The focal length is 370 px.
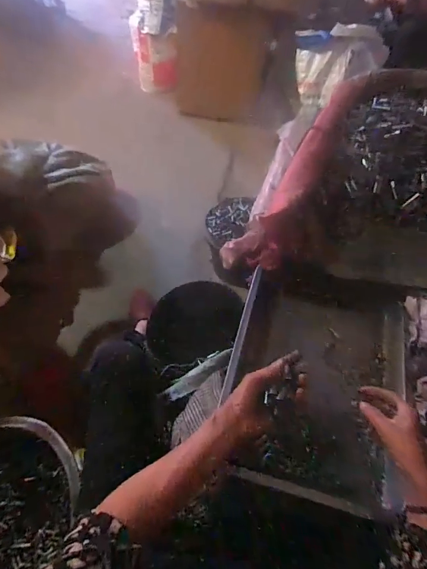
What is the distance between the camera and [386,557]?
444 millimetres

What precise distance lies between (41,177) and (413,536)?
116.7 cm

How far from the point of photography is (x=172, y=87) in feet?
6.50

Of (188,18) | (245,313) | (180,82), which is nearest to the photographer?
(245,313)

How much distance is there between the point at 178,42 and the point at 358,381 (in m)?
1.79

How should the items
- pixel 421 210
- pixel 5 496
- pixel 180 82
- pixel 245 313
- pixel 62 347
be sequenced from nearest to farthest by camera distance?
pixel 245 313 → pixel 421 210 → pixel 5 496 → pixel 62 347 → pixel 180 82

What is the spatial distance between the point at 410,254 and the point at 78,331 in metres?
0.94

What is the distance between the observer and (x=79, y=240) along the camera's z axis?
1228 millimetres

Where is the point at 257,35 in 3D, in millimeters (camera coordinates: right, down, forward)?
(194, -1109, 1662)

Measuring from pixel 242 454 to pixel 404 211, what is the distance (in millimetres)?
556

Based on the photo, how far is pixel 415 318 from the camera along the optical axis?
25.62 inches

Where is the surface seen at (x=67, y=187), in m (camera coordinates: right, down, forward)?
(-0.459, -0.306, 1.176)

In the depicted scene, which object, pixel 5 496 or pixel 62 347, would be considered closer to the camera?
pixel 5 496

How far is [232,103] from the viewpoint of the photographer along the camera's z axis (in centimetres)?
192.6

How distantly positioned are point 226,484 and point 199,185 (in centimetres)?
191.6

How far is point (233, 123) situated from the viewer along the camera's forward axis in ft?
6.51

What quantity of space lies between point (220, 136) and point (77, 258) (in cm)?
120.3

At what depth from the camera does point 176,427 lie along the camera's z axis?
0.60 m

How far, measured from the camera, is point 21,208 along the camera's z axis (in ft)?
3.43

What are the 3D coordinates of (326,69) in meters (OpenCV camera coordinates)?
(0.372, -0.711, 1.233)

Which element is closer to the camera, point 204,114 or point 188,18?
point 188,18

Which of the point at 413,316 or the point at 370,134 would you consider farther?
the point at 370,134

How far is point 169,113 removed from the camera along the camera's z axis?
2.09 m
